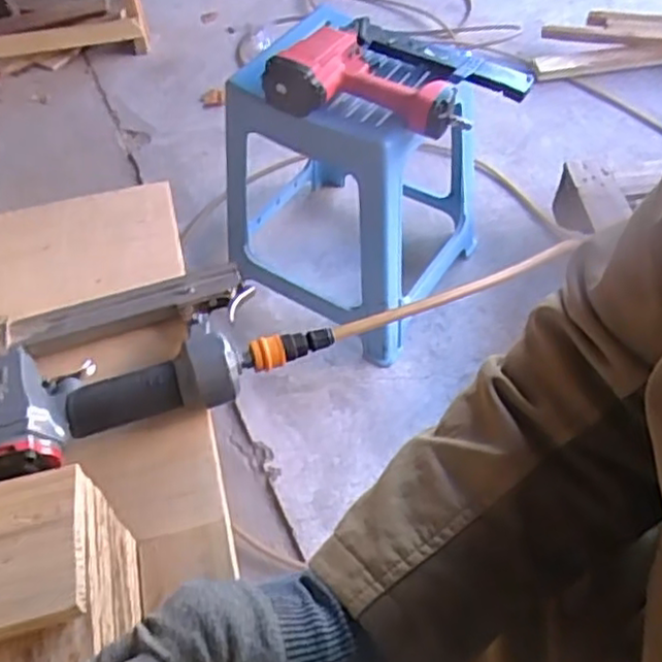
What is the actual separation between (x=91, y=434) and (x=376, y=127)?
0.624 meters

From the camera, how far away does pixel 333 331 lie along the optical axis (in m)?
0.585

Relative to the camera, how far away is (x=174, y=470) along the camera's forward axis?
54.1 centimetres

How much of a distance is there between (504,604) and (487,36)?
61.87 inches

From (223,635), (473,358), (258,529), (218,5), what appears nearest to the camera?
(223,635)

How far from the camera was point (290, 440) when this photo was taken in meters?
1.207

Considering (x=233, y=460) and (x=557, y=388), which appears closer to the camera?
(x=557, y=388)

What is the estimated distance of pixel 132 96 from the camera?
5.307 ft

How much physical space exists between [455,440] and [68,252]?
44.8cm

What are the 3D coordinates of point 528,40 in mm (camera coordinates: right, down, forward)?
(469, -689, 1633)

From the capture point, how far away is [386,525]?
37.3cm

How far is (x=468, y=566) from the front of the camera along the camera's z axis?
361mm

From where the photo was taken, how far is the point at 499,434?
381mm

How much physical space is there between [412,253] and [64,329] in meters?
0.957

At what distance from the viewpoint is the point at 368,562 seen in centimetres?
36.3

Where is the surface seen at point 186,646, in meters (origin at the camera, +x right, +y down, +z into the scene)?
(-0.061, 0.131, 0.313)

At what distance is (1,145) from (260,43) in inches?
24.81

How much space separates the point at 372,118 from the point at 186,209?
60.2 cm

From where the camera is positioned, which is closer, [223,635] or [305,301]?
[223,635]

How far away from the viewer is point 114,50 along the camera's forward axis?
165.6 cm

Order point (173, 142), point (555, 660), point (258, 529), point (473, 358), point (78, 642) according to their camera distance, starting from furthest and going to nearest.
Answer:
point (173, 142)
point (473, 358)
point (258, 529)
point (555, 660)
point (78, 642)

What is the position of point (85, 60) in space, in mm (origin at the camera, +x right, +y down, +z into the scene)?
(-583, -642, 1647)

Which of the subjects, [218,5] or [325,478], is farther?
[218,5]
